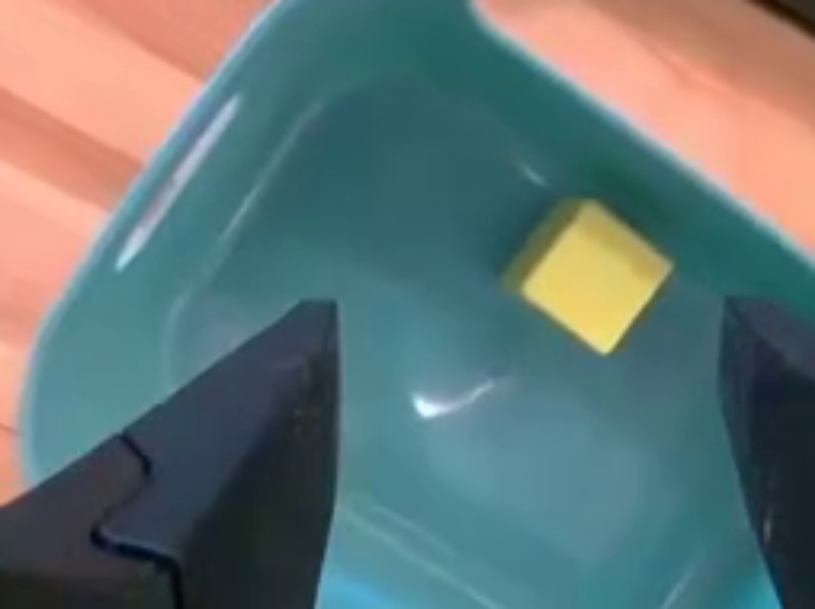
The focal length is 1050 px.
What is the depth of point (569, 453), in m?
0.304
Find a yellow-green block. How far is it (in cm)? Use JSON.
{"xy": [591, 270], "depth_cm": 27.0}
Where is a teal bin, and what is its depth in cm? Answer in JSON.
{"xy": [547, 604], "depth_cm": 30.4}
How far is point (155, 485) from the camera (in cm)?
6.7
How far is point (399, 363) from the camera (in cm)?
29.8
